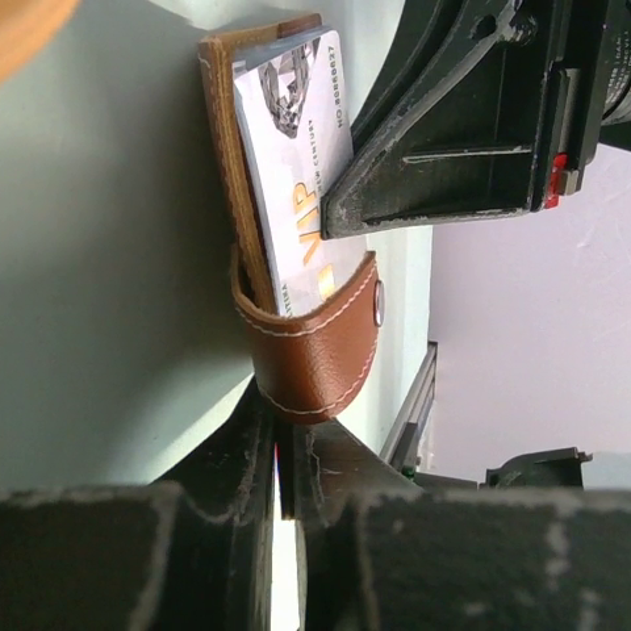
Q: Estimate the left/right move needed to align the gripper with the white credit card at pixel (x=296, y=145).
A: 0.3 cm to the right
Q: Give the along-axis distance from the fingertip plane to the white credit card at pixel (x=296, y=145).
A) 5.7 cm B) 3.1 cm
A: A)
